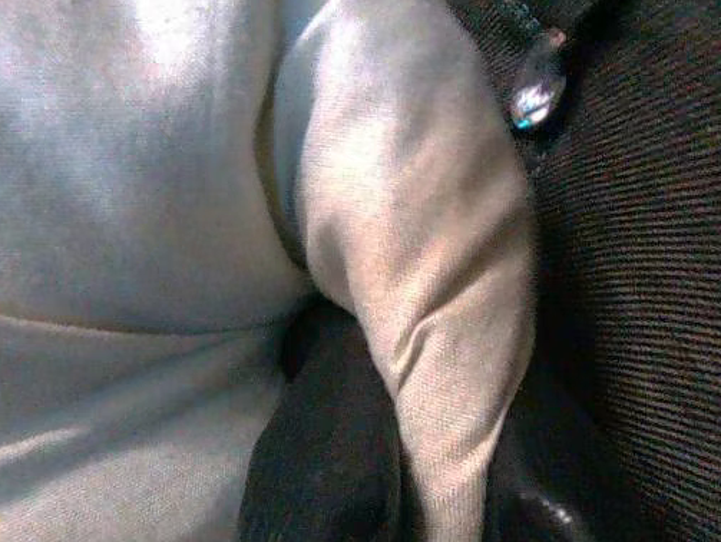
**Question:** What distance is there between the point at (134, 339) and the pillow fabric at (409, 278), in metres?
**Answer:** 0.041 metres

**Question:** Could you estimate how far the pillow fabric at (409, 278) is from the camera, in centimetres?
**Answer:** 6.2 centimetres

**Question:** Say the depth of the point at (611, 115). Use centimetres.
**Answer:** 7.6 centimetres

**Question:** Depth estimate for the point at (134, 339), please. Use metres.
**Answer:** 0.079 metres

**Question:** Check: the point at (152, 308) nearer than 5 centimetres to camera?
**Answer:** No

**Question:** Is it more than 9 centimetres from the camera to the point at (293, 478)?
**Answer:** No

